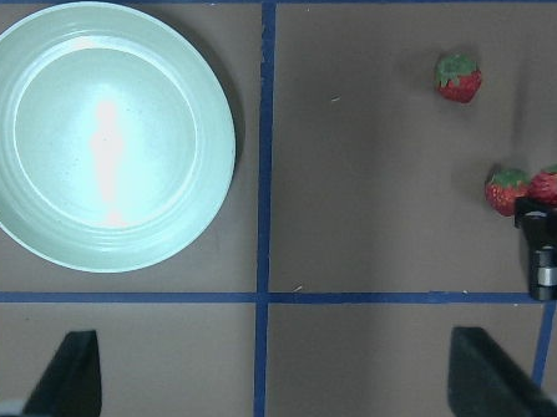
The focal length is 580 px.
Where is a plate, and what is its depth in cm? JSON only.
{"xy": [99, 138], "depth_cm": 43.8}
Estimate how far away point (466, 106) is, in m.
0.434
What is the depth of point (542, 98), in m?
0.432
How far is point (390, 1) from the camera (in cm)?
41.0
